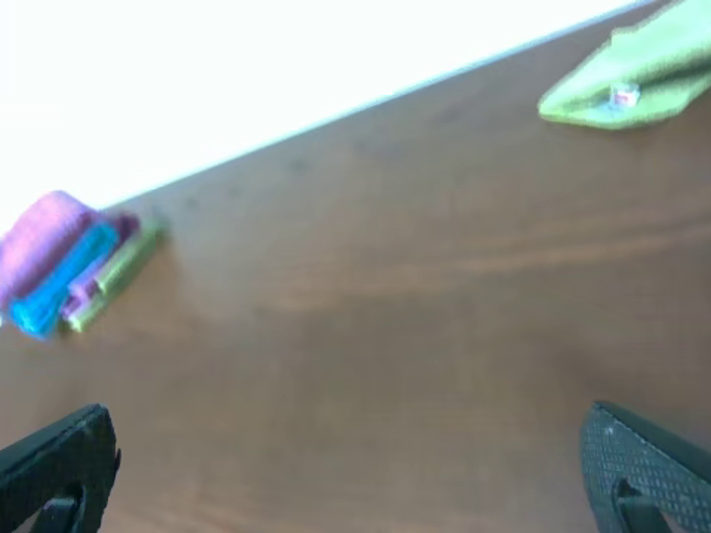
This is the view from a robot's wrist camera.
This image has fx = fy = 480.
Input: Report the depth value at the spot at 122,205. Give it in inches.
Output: Approx. 33.1 inches.
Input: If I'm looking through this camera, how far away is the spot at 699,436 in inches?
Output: Approx. 8.5 inches.
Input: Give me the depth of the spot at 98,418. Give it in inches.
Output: Approx. 3.5 inches.
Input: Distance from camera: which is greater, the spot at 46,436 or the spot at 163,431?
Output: The spot at 163,431.
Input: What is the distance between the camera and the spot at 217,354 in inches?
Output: Approx. 16.3 inches.
